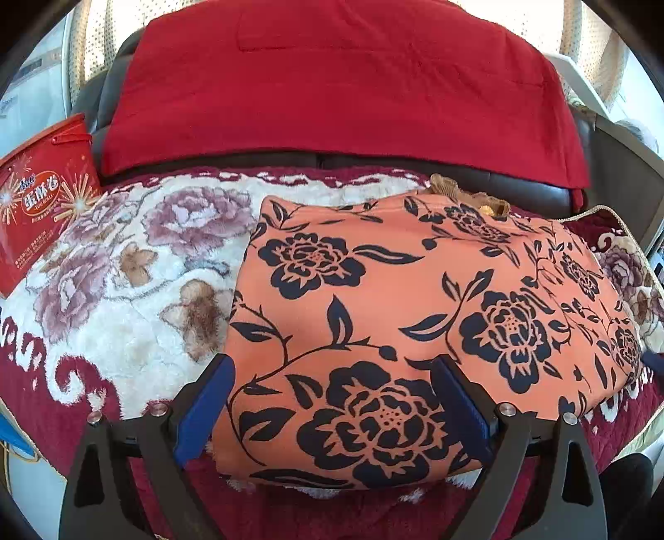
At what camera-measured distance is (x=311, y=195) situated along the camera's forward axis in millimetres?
310

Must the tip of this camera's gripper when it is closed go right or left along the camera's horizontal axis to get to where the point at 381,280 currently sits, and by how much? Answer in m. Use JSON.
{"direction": "right", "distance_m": 0.034}

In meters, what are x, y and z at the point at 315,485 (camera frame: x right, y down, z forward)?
(-0.008, 0.096, 0.095)

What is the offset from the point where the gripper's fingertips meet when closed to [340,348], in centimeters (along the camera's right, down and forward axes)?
(0.5, 0.1, 1.2)

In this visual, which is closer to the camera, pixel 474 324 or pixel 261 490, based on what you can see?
pixel 261 490

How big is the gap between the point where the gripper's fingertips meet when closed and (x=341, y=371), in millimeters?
13

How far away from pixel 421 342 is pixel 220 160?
441mm

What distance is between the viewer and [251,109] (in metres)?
0.373

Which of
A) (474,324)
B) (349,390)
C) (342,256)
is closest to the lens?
(349,390)

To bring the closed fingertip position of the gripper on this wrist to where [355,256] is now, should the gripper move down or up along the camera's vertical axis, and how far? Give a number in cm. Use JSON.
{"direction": "up", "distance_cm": 5.5}

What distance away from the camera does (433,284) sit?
0.542 ft

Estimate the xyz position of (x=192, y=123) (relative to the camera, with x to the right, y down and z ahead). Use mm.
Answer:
(-270, -312, 368)

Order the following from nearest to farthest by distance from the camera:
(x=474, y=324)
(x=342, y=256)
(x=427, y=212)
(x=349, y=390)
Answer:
1. (x=349, y=390)
2. (x=474, y=324)
3. (x=342, y=256)
4. (x=427, y=212)

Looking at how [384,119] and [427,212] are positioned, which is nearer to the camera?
[427,212]

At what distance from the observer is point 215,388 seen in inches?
3.42

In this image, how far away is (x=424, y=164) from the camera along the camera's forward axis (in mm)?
401

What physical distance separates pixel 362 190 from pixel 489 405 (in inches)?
11.32

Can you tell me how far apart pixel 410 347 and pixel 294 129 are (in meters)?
0.412

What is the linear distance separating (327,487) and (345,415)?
1.53 inches

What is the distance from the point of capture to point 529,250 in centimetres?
20.5

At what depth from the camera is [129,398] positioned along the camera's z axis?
0.390 feet

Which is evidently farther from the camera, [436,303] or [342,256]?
[342,256]

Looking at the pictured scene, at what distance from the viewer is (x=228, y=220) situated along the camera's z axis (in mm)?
255

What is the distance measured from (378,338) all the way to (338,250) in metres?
0.077

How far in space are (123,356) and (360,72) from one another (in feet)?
1.812

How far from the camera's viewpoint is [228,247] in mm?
229

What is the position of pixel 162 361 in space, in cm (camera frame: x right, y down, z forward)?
(-11.8, 5.3, 14.5)
